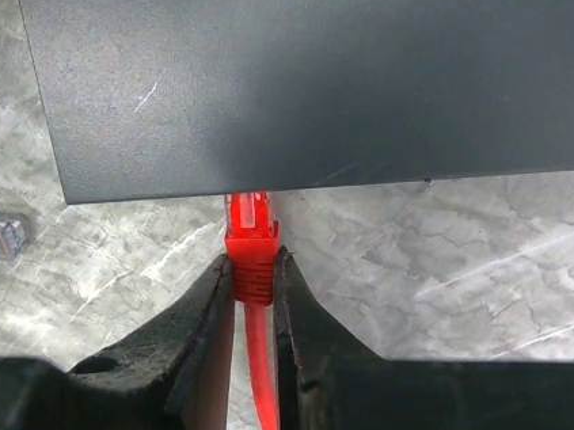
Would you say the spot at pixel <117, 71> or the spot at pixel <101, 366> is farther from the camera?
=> Probably the spot at pixel <117, 71>.
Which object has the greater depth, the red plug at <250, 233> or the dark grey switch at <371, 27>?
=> The red plug, I'd say.
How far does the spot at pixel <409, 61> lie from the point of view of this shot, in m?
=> About 0.106 metres.
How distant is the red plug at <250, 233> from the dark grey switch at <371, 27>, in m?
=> I'd say 0.060 metres.
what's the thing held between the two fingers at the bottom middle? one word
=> plug
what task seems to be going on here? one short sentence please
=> the gripper seems to be plugging a red cable into, or unplugging it from, a dark grey box.
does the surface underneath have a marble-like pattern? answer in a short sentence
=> yes, it's grey with marble-like veins.
